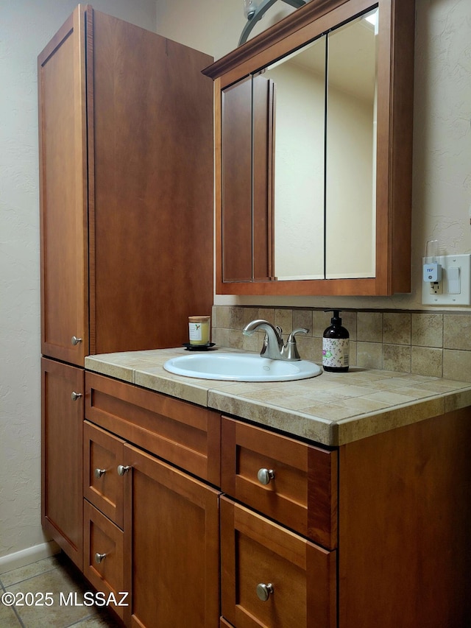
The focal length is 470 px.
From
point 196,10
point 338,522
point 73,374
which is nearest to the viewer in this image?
point 338,522

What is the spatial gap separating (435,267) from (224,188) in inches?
33.8

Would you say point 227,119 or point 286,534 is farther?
point 227,119

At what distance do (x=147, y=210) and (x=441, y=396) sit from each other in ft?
3.97

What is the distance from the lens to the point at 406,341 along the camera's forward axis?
1230mm

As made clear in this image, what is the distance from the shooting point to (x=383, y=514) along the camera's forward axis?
2.81 feet

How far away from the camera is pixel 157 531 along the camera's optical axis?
1.25 metres

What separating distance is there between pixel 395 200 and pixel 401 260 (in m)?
0.15

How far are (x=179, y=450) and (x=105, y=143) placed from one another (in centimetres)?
110

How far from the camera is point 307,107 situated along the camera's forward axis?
1.44 metres

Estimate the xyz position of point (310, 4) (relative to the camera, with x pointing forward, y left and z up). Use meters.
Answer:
(1.33, -0.21, 0.87)

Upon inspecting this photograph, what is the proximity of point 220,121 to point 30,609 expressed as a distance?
1870 mm

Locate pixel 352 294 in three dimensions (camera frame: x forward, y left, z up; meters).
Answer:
(1.26, -0.31, 0.05)

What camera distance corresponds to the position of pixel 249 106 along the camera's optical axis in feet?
5.33

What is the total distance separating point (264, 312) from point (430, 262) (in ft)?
2.09

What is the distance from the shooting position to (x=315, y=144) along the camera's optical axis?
141 centimetres

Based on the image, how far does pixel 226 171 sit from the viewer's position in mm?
1721

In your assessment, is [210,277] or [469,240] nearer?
[469,240]

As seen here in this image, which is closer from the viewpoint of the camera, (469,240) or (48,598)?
(469,240)

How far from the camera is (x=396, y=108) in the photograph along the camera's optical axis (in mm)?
1178

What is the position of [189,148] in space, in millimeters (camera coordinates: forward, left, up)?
(1844, 180, 648)

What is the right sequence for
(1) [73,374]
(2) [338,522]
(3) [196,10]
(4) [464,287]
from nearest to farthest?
(2) [338,522] → (4) [464,287] → (1) [73,374] → (3) [196,10]

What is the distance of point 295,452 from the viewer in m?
0.82
